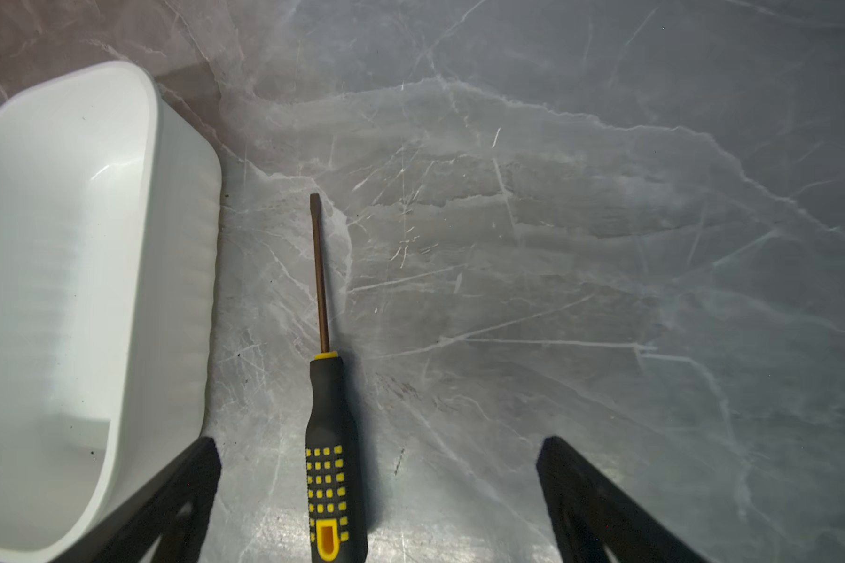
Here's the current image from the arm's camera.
### What's the distance from my viewpoint to the white bin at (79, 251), in centimetres? Round it.
approx. 25 centimeters

### aligned with the screwdriver within 3 centimeters?
no

### Align with the white bin: left or right?
left

